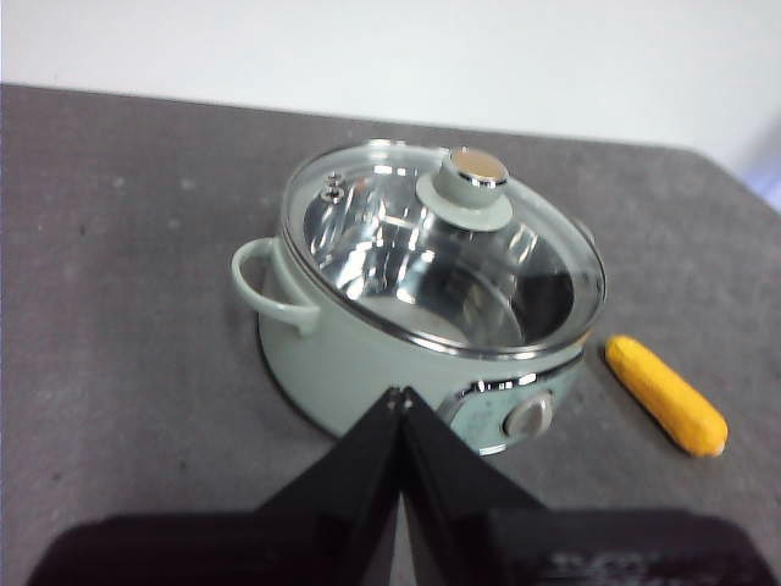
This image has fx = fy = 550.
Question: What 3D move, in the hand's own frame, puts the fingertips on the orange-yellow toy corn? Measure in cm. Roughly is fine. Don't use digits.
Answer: right: twenty-five centimetres, down: nineteen centimetres, forward: twenty-nine centimetres

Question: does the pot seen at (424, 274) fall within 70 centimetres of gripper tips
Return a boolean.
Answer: true

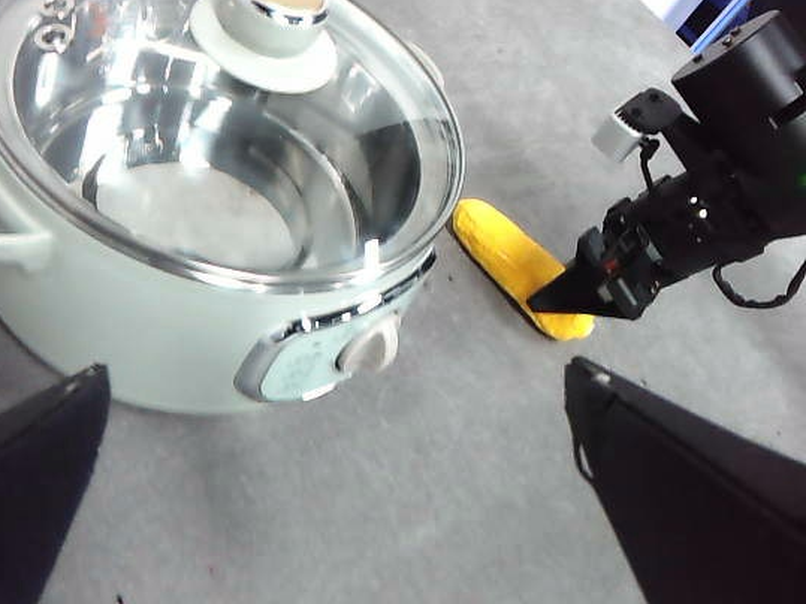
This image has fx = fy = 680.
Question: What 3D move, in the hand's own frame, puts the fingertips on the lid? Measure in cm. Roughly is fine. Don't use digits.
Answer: left: nine centimetres, up: zero centimetres, forward: thirty-two centimetres

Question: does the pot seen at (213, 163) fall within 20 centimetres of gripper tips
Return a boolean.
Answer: false

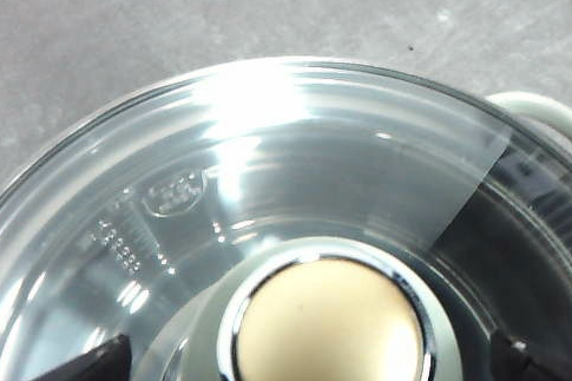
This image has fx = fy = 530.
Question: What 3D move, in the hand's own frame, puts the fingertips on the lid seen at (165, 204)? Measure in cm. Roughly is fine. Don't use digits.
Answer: left: six centimetres, up: one centimetre, forward: eight centimetres

